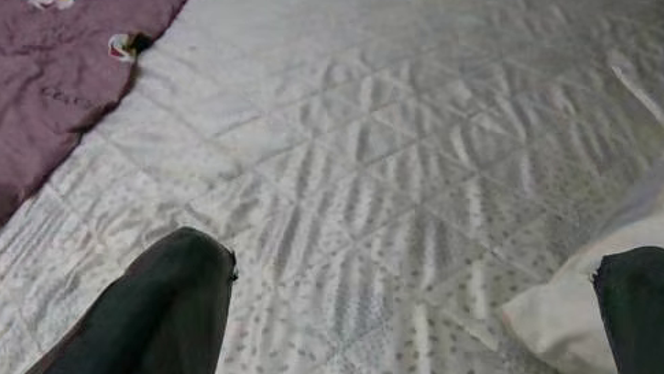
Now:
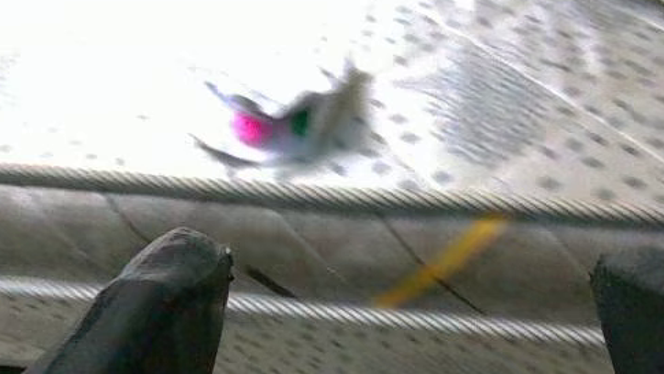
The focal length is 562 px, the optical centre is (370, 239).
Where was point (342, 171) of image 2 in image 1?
out of view
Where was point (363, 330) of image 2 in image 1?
out of view
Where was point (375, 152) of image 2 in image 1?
out of view
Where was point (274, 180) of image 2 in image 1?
out of view
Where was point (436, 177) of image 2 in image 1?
out of view
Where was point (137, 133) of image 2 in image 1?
out of view
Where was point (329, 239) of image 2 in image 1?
out of view
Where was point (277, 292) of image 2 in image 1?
out of view
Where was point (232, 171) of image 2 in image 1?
out of view
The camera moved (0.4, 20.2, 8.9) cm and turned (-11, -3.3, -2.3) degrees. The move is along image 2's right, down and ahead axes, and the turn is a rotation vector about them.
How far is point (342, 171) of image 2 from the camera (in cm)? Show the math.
In image 1: out of view, so can't triangulate
Depth ≈ 30.1 cm
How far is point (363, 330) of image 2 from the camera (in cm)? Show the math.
In image 1: out of view, so can't triangulate
Depth ≈ 31.7 cm
